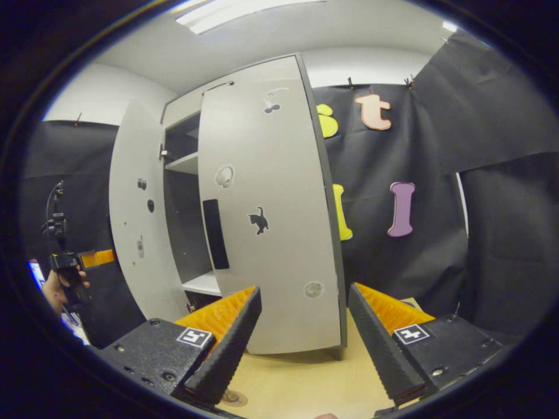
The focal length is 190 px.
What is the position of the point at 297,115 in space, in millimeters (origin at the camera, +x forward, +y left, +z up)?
(362, -33, 233)

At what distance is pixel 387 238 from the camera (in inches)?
30.49

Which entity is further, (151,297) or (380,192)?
(380,192)

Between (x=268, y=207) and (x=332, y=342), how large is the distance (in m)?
0.412

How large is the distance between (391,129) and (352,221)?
56.9 centimetres

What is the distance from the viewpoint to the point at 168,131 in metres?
0.523

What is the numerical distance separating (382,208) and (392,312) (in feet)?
2.630

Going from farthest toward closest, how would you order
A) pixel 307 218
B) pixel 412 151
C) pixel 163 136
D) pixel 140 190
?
pixel 412 151, pixel 163 136, pixel 140 190, pixel 307 218

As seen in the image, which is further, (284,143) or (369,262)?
(369,262)

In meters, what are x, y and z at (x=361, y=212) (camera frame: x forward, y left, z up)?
(0.802, -0.373, -0.014)

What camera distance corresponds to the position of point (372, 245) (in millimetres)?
798

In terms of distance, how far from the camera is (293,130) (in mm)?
362

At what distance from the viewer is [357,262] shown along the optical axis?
824 millimetres

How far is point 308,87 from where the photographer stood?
36.8 cm

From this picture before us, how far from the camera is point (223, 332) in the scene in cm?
7.9

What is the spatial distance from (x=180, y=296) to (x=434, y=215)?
1.124 meters

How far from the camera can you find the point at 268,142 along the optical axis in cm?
36.7

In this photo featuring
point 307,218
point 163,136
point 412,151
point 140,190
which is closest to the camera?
point 307,218

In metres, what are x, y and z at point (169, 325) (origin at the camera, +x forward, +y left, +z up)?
(0.069, 0.061, -0.068)

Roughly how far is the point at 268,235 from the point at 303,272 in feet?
0.364

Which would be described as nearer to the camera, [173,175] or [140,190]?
[140,190]

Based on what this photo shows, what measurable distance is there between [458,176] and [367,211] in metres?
0.517

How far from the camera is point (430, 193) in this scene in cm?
68.6
